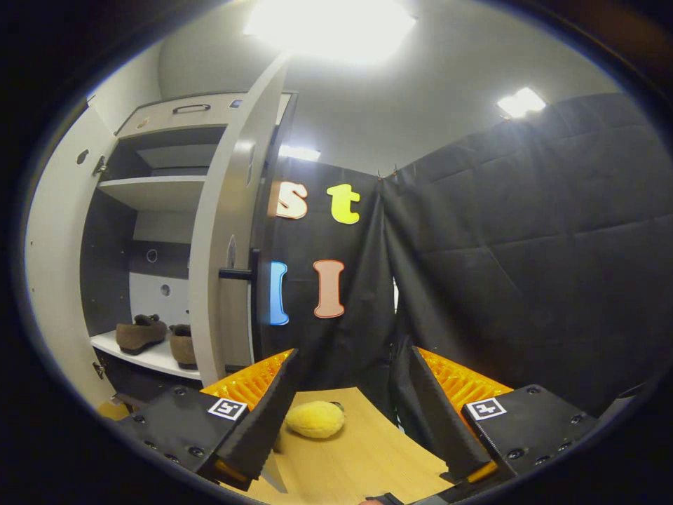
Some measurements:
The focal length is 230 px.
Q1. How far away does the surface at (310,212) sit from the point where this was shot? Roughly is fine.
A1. approx. 107 cm

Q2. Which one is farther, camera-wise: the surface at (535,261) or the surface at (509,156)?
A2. the surface at (509,156)

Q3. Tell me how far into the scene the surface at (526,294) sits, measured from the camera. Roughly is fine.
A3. approx. 46 cm

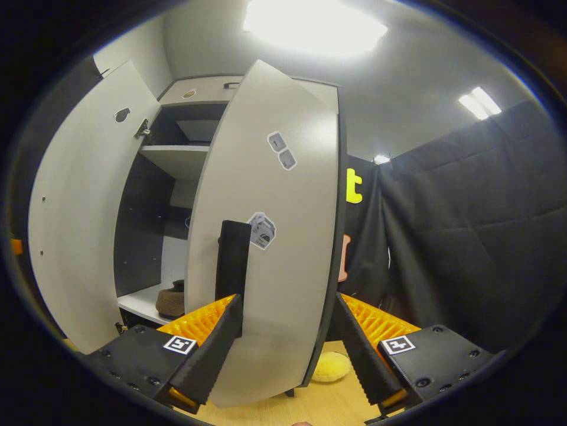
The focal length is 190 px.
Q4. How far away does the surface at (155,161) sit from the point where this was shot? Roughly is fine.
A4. approx. 43 cm

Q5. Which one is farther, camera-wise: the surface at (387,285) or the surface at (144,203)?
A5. the surface at (387,285)

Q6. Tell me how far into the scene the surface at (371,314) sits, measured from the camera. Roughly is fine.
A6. approx. 10 cm

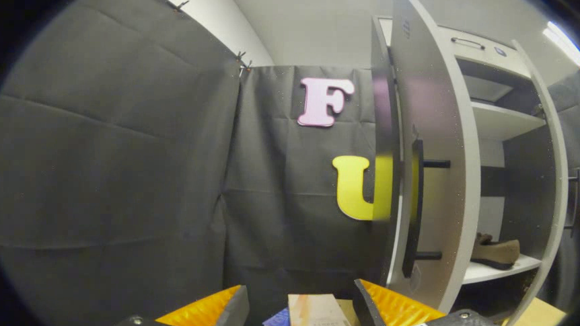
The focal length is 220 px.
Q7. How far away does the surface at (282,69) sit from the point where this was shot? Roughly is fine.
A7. approx. 125 cm

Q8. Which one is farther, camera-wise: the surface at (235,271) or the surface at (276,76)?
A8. the surface at (276,76)

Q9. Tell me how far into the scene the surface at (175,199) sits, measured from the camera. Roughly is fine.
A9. approx. 73 cm

